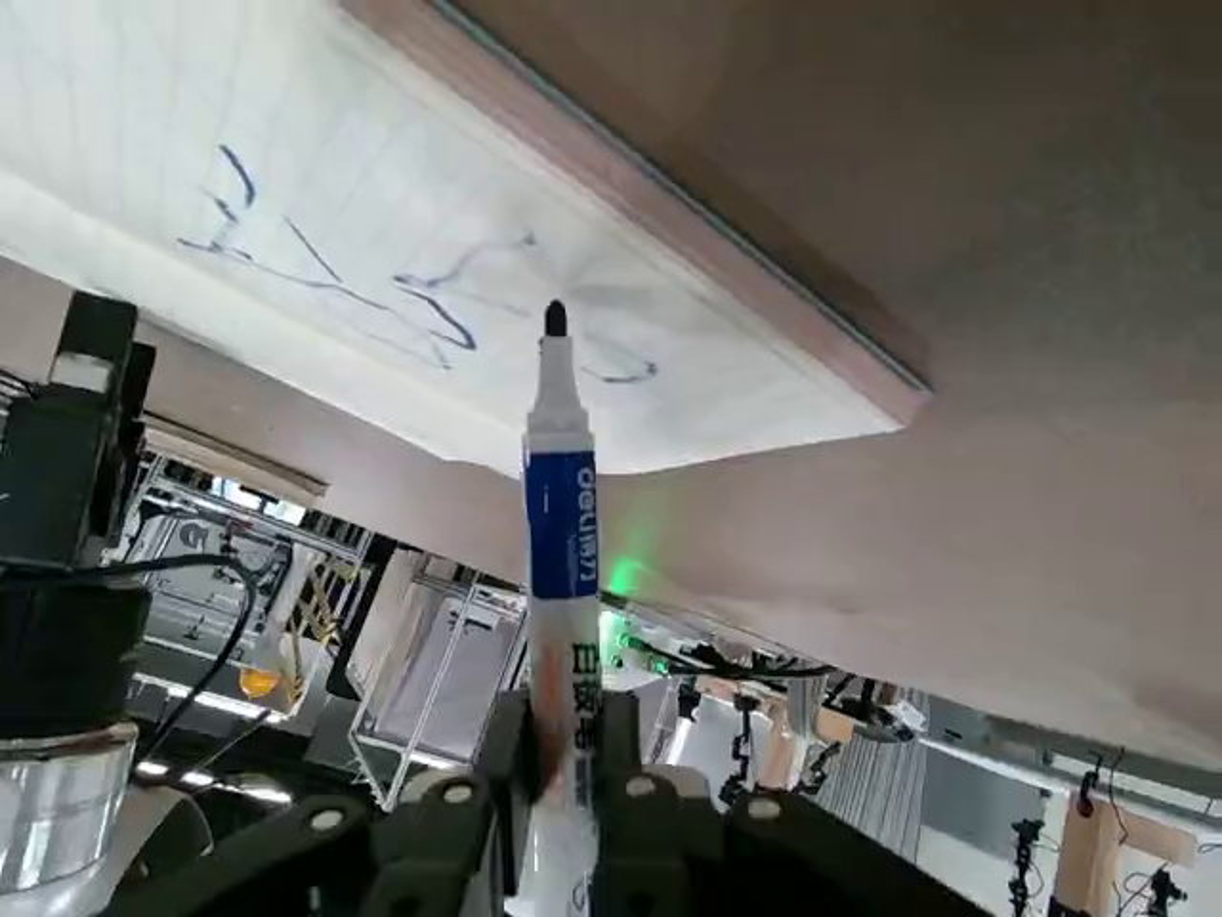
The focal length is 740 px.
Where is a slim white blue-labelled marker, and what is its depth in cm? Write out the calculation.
Position in the image: (562, 488)
Endpoints: (527, 609), (597, 608)
Size in the image = sqrt((597 - 527)**2 + (609 - 608)**2) = 70 px
Real size ~ 1.3 cm
Distance = focal length * real size / size in the image = 740 * 1.3 / 70 = 13.7 cm
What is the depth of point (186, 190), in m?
0.161
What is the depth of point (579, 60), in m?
0.103
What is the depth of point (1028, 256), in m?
0.110
